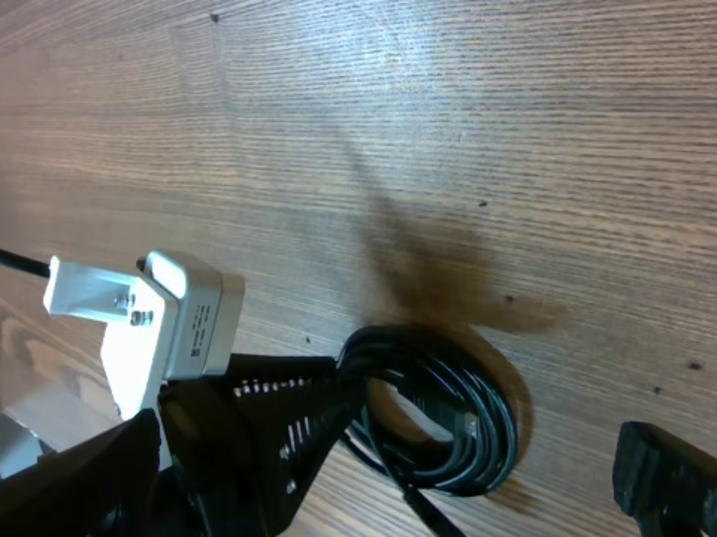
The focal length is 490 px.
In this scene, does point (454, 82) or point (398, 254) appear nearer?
point (454, 82)

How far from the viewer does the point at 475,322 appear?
0.230 meters

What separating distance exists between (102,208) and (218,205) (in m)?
0.153

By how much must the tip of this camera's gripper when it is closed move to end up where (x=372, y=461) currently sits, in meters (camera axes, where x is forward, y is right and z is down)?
(0.202, 0.002, 0.084)

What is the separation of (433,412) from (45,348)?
1.808 feet

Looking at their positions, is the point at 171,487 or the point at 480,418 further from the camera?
the point at 480,418

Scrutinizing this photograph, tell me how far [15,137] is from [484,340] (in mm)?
476

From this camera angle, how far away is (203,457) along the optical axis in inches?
7.26

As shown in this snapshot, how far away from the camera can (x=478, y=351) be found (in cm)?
23.4

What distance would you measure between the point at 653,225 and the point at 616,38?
6.8 centimetres

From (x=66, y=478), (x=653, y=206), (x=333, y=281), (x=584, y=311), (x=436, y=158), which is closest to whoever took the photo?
(x=66, y=478)

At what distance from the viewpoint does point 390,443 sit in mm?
278

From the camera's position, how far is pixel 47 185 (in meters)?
0.464

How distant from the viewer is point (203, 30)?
0.280 m

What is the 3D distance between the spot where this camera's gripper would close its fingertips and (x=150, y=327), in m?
0.116

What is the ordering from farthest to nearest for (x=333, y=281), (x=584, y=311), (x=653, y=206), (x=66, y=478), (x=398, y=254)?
(x=333, y=281), (x=398, y=254), (x=584, y=311), (x=653, y=206), (x=66, y=478)

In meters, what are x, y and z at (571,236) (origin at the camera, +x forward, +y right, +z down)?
(0.190, 0.086, -0.013)

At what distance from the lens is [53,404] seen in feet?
2.161

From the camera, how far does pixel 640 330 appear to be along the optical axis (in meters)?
0.185

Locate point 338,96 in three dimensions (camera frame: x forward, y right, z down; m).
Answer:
(0.238, -0.009, -0.085)

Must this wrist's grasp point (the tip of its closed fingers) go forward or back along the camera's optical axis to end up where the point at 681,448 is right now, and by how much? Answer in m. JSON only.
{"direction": "back", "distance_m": 0.019}

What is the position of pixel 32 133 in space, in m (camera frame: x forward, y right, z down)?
(0.450, -0.290, -0.121)

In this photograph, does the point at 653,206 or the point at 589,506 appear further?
the point at 589,506

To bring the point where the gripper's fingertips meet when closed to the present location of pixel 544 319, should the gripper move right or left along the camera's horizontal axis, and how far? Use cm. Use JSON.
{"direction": "right", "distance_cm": 7.5}

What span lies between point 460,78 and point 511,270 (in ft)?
0.279

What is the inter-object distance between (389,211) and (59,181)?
352mm

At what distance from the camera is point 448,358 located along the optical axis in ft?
0.770
